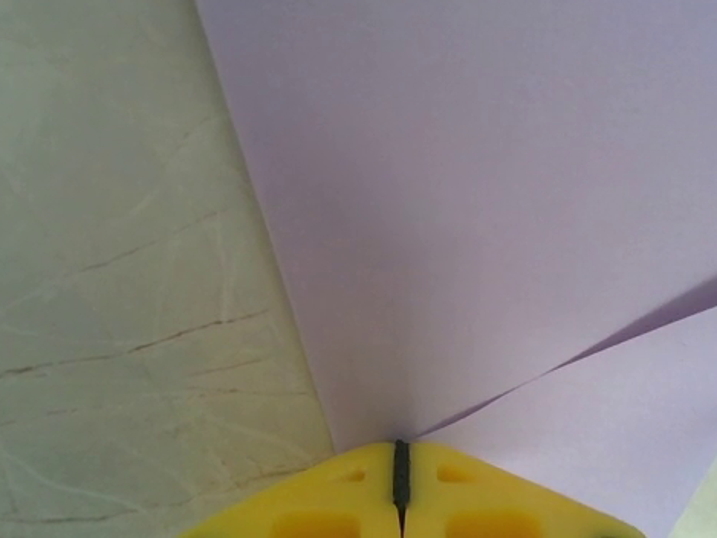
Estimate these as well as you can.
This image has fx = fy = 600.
Q1. Give the depth of the spot at pixel (627, 239) relative to the camera. Measure in centimetres.
A1. It's 8.7 cm away.

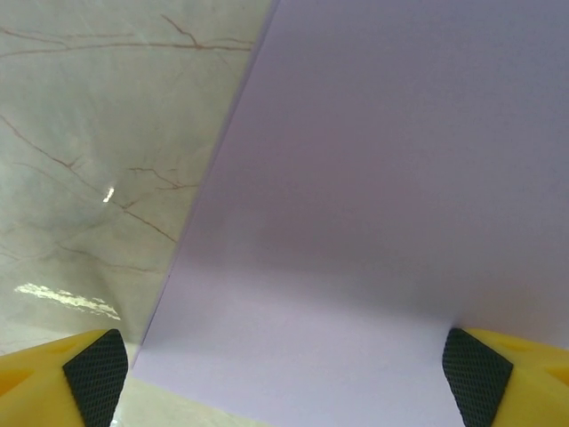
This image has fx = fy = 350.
Q2. Give the depth of the spot at pixel (255, 297) relative to the camera. Measure in centimetres.
A2. It's 8.9 cm away.

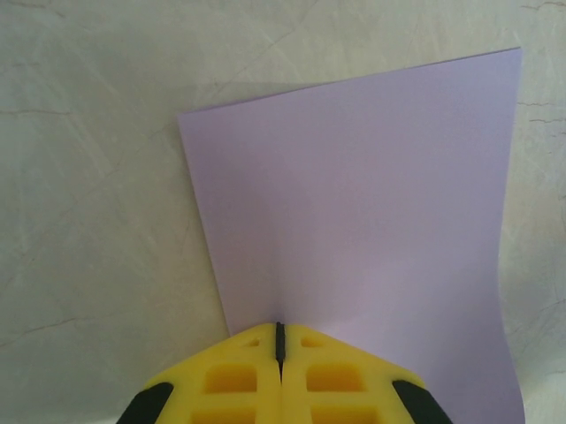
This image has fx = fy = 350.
Q3. Give the depth of the spot at pixel (545, 338) relative to the camera. Measure in centimetres.
A3. It's 16.0 cm away.

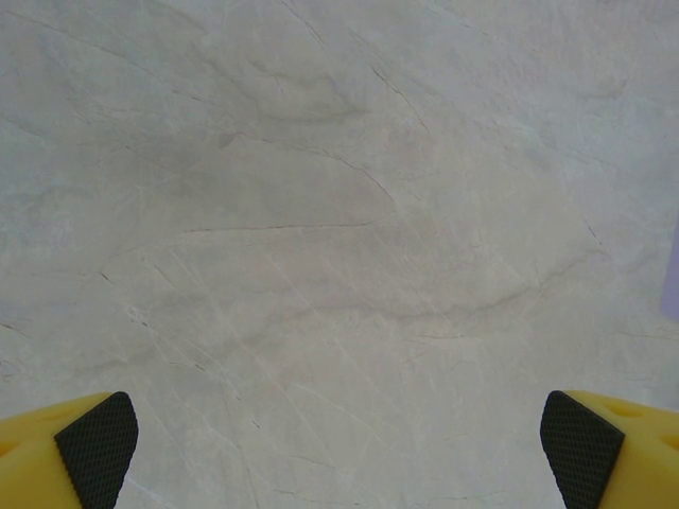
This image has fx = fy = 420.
Q4. Give the depth of the spot at pixel (494, 29) relative to the camera. Measure in centimetres.
A4. It's 29.0 cm away.

